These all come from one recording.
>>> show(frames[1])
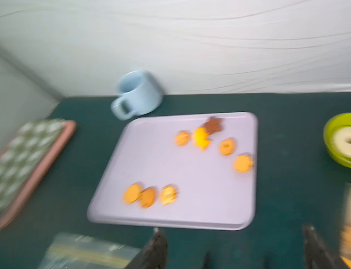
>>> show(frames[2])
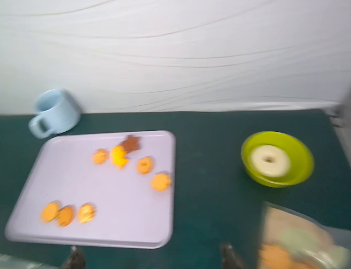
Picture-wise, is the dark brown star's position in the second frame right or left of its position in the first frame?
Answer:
left
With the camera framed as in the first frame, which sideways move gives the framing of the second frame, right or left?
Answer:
right
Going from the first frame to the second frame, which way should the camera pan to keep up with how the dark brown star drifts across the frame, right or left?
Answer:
left
